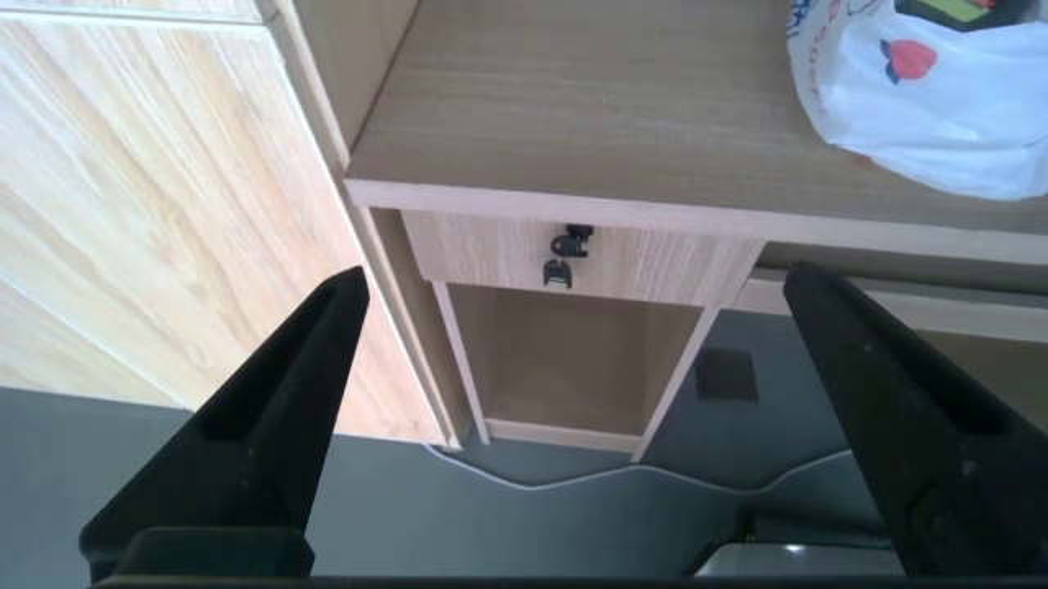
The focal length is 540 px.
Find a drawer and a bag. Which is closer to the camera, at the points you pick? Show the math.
Drawer: pixel (660, 267), depth ≈ 46.6 cm
Bag: pixel (922, 92), depth ≈ 31.4 cm
Depths: 31.4 < 46.6
Closer: bag
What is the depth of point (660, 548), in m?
0.900
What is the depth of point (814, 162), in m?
0.399
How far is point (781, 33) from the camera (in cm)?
48.6
